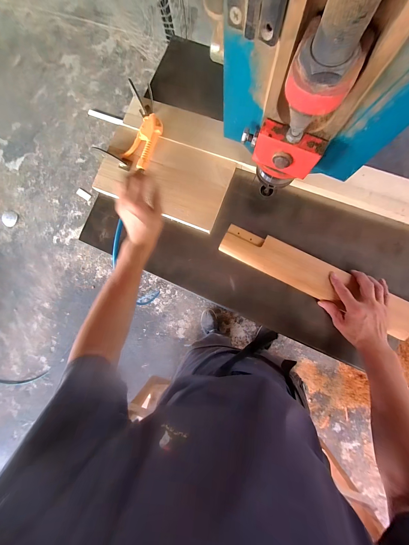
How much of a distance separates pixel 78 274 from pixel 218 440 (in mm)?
1595

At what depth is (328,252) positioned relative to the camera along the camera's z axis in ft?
1.71

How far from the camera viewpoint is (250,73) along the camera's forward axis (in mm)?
185

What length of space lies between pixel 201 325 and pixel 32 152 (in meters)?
1.80

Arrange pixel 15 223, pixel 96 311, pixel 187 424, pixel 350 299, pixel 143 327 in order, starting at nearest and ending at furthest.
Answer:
pixel 187 424 < pixel 96 311 < pixel 350 299 < pixel 143 327 < pixel 15 223

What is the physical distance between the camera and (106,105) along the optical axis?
161.4cm

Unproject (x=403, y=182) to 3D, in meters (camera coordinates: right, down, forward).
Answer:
(0.417, -0.189, 0.450)

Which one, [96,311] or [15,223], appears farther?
[15,223]

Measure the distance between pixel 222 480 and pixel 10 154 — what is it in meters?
2.36

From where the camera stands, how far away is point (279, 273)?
0.51 meters

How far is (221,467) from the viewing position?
0.23m

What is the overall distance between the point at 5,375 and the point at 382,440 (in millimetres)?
2214

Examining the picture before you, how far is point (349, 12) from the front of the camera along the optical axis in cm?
10.8

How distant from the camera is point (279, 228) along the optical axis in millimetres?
563

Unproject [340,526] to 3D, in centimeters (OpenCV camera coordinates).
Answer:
(13.3, 24.9, 21.1)

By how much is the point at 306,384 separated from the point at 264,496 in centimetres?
137.4

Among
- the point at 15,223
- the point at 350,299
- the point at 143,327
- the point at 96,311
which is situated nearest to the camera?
the point at 96,311

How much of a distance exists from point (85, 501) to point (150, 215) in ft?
1.30

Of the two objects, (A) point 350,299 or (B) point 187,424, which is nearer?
(B) point 187,424

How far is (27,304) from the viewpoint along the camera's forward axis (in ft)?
5.21

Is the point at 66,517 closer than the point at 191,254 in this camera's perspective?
Yes

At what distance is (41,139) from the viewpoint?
5.496 feet

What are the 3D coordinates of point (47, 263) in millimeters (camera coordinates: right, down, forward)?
(-1169, -68, 1599)
